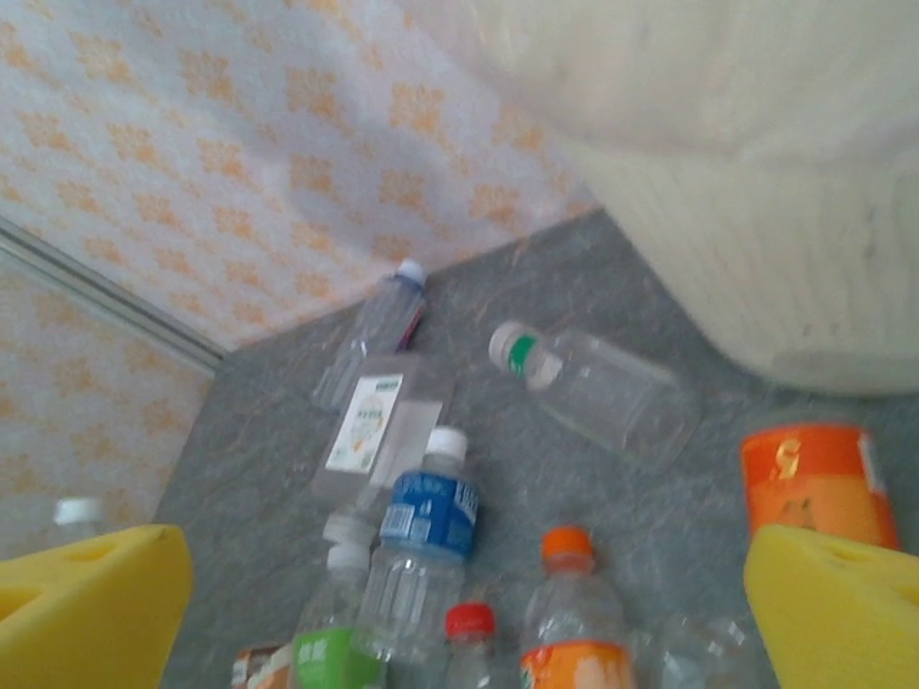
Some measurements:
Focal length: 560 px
Which way does the white cap at column 352, row 556 slide in the picture if it's pulled away from the orange-label bottle at column 812, row 477, left or right?
Answer:
left
To make the orange-label bottle at column 812, row 477's bounding box enclose the white cap at column 352, row 556 as well, do you extend it on the right or left side?
Answer:
left
To touch the orange-label bottle at column 812, row 477, would the camera have to travel farther than the white cap at column 352, row 556 is from it?
Answer:
no
